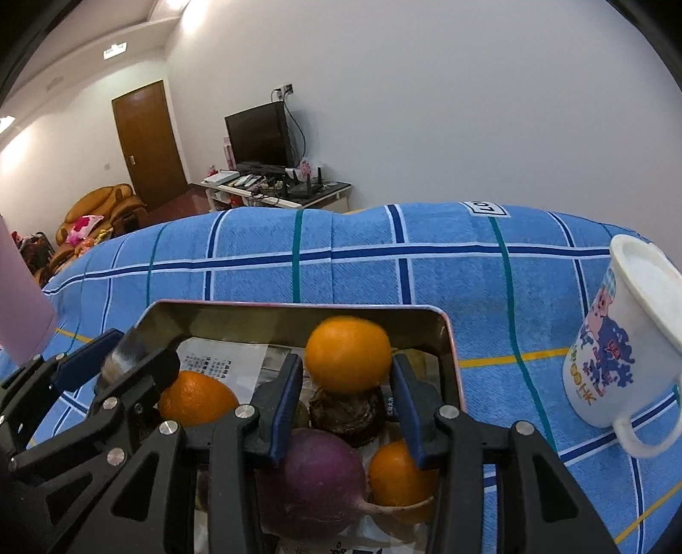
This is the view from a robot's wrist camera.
The surface at (287,186) or the surface at (547,247), farther from camera? Reply in plain English. Answer: When the surface at (287,186) and the surface at (547,247) are compared by camera distance, the farther is the surface at (287,186).
Which of the two, the surface at (459,171) or the surface at (388,293), is further from the camera? Reply in plain English. Answer: Measured from the camera, the farther of the surface at (459,171) and the surface at (388,293) is the surface at (459,171).
Compute the depth of the surface at (390,193) in camera coordinates. A rough figure will do. Reply in plain English. Answer: The camera sees the surface at (390,193) at a depth of 131 cm.
Find the distance between the surface at (243,369) and the camera. A rough figure will do. Reply in plain English. Answer: The z-distance from the camera to the surface at (243,369) is 16 cm.
Estimate the camera's range to the surface at (323,232). A rough figure will do. Reply in plain English. Answer: From the lens, the surface at (323,232) is about 19 cm away.
